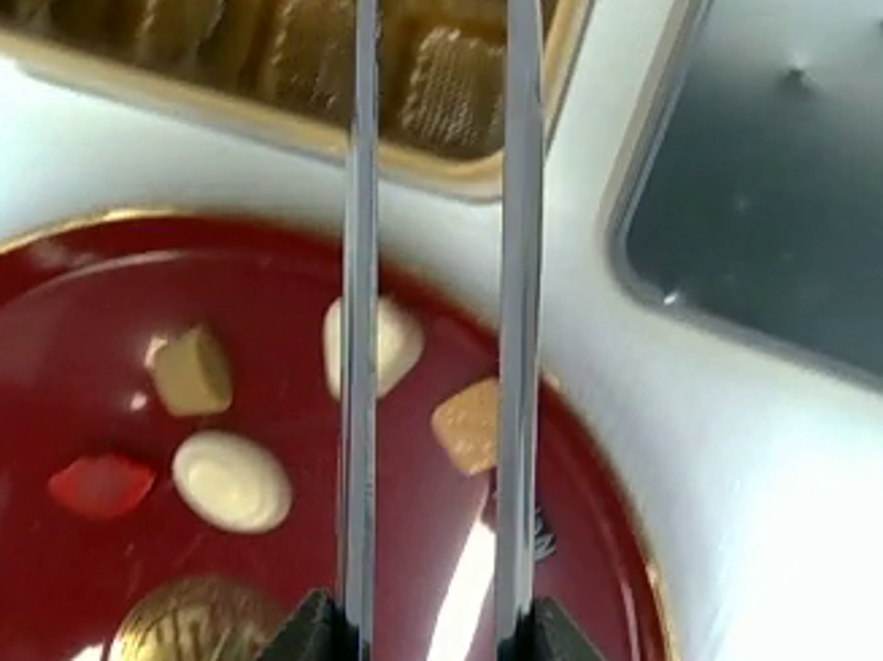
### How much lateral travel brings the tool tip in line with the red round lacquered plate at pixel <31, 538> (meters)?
Best guess: 0.138 m left.

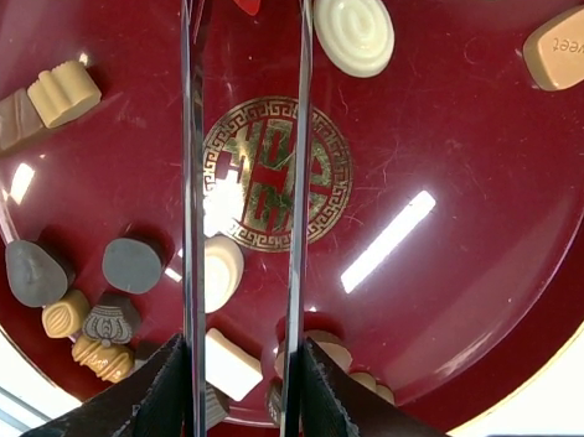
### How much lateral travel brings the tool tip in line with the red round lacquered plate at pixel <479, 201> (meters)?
Best guess: 0.105 m right.

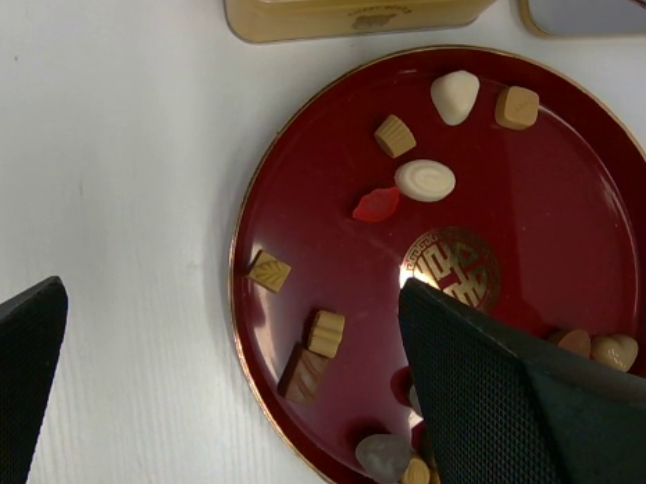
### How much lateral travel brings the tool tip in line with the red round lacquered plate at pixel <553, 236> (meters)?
Best guess: 0.217 m right.

